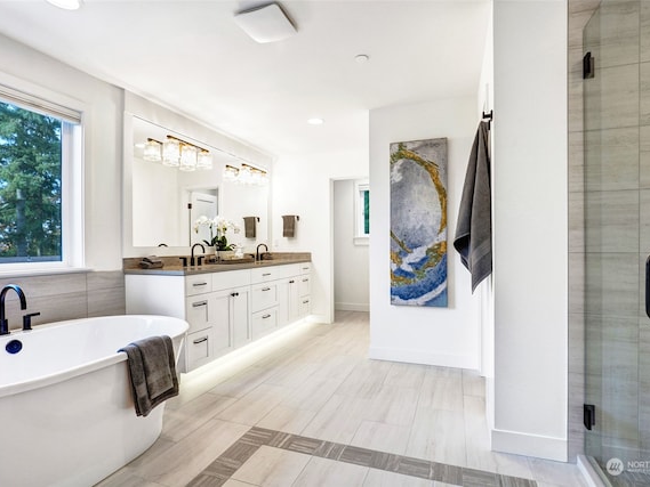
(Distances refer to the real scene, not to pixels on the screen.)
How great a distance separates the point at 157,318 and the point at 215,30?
193 cm

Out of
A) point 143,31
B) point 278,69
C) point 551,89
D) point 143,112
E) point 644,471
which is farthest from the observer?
point 143,112

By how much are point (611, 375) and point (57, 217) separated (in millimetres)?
3490

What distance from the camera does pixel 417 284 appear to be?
3.15 meters

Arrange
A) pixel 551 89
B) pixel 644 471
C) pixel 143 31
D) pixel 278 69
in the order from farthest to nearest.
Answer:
pixel 278 69 > pixel 143 31 > pixel 551 89 > pixel 644 471

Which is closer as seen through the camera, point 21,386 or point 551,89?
point 21,386

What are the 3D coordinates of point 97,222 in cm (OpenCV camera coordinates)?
(-176, -16, 269)

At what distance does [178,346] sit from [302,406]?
0.91 metres

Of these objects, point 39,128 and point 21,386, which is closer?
point 21,386

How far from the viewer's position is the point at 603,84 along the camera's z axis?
1.53 metres

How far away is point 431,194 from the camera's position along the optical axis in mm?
3114

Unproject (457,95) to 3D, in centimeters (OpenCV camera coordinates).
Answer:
(116, -130, 304)

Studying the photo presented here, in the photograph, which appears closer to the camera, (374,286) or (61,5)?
(61,5)

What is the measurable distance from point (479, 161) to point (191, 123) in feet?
9.25

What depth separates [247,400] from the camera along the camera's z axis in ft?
8.05

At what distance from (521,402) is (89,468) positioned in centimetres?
209

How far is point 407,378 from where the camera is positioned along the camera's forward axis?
9.36ft

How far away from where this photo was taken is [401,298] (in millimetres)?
3200

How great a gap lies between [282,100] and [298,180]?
190cm

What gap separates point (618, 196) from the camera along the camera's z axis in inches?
57.3

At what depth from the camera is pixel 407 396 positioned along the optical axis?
251 cm

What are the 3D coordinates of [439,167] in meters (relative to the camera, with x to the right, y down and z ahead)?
(1.02, -0.68, 3.09)

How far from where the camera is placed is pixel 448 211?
3076 mm
